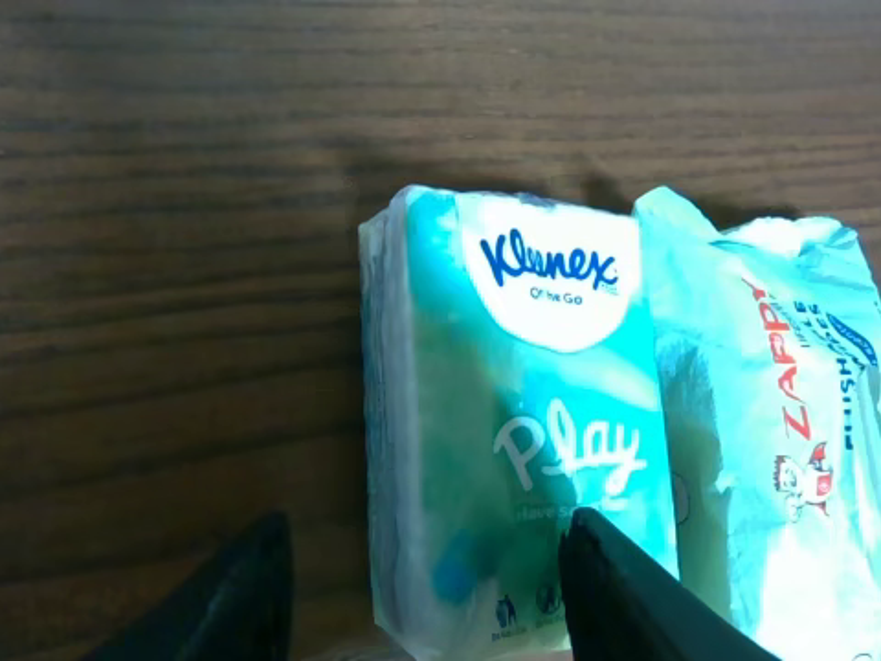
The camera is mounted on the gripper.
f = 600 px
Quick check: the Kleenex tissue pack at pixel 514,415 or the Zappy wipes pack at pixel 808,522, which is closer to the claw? The answer is the Kleenex tissue pack.
